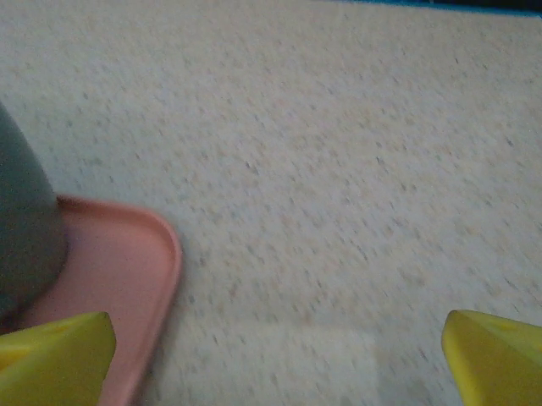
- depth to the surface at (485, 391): 7.7 centimeters
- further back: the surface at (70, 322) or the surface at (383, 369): the surface at (383, 369)
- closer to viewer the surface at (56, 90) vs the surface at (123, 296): the surface at (123, 296)
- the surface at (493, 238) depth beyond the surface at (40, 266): 4.8 centimeters
